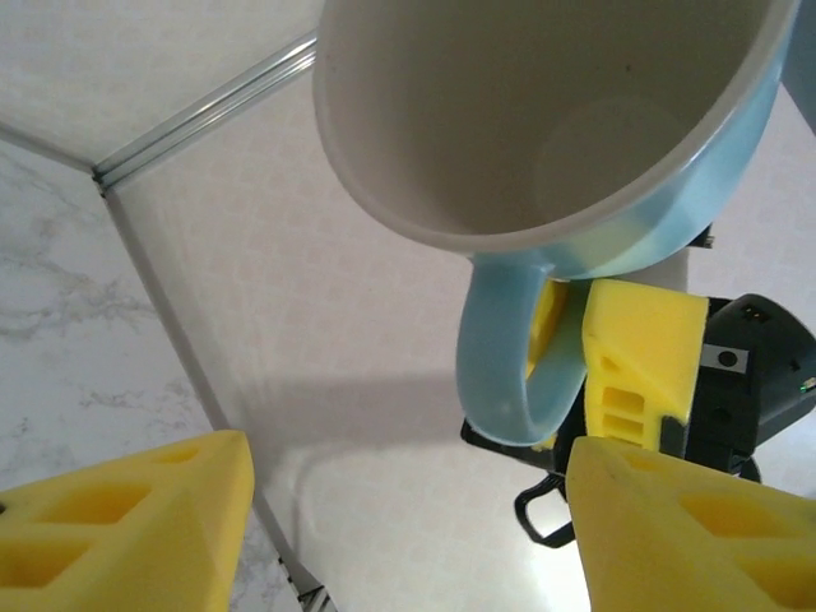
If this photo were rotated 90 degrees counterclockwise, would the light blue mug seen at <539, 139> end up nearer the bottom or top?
top
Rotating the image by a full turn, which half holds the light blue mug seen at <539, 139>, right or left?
right
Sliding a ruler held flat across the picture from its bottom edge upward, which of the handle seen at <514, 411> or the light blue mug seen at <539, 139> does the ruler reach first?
the handle
